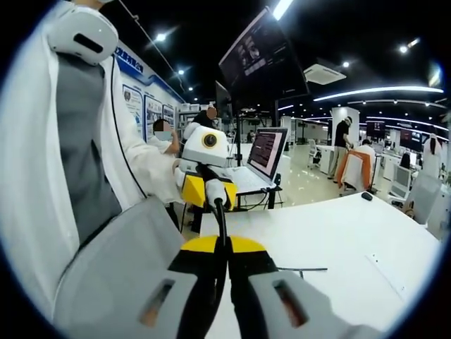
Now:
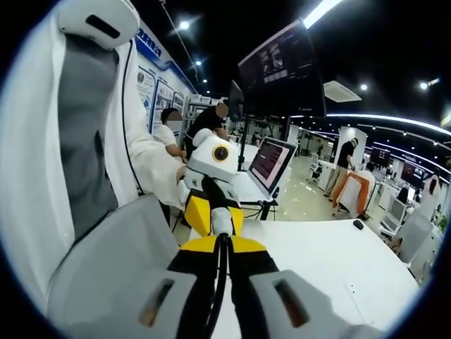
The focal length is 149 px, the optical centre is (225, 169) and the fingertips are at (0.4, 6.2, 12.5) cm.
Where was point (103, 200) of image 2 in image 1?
[104, 201]
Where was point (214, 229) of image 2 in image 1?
[208, 196]
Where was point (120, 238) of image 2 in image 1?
[127, 241]
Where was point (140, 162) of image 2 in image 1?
[137, 165]
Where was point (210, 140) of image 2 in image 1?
[198, 130]
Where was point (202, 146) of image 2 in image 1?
[192, 137]
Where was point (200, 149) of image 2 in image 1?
[190, 139]
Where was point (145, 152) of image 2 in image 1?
[141, 155]
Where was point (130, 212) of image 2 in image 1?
[134, 215]
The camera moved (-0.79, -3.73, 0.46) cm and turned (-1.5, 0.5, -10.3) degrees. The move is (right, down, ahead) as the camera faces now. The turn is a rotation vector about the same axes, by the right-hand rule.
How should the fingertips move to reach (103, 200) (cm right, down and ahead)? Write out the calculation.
Match in image 1: (104, 201)
Lens distortion: too large to triangulate
Depth ≈ 20.5 cm
Right of the camera ≈ -22.9 cm
Down from the camera ≈ 5.7 cm
Offset = (right, down, depth) − fingertips = (-22.9, 5.7, 20.5) − (0.4, 6.2, 12.5) = (-23.3, -0.5, 8.0) cm
Between the fingers? no
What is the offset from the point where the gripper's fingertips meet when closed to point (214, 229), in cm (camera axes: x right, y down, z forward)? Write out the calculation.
Match in image 1: (208, 196)
Lens distortion: too large to triangulate
Depth ≈ 14.1 cm
Right of the camera ≈ -1.1 cm
Down from the camera ≈ 5.9 cm
Offset = (right, down, depth) − fingertips = (-1.1, 5.9, 14.1) − (0.4, 6.2, 12.5) = (-1.5, -0.3, 1.6) cm
Between the fingers? no
